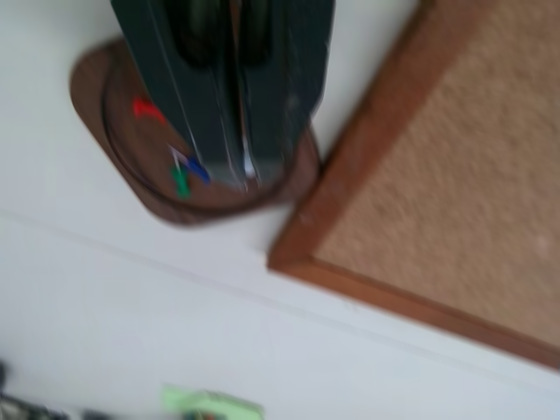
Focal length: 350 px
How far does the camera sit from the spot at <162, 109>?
6.7 cm
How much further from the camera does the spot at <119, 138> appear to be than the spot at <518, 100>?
2.3 cm
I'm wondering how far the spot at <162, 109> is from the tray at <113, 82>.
8.6 cm
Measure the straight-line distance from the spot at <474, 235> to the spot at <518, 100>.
6.8 cm
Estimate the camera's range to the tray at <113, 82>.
13.4 cm
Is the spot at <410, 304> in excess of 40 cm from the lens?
no
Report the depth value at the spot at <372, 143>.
13.8 cm
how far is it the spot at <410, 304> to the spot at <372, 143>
11.2 cm
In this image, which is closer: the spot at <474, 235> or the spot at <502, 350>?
the spot at <474, 235>
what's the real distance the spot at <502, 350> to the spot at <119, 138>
26.4 cm
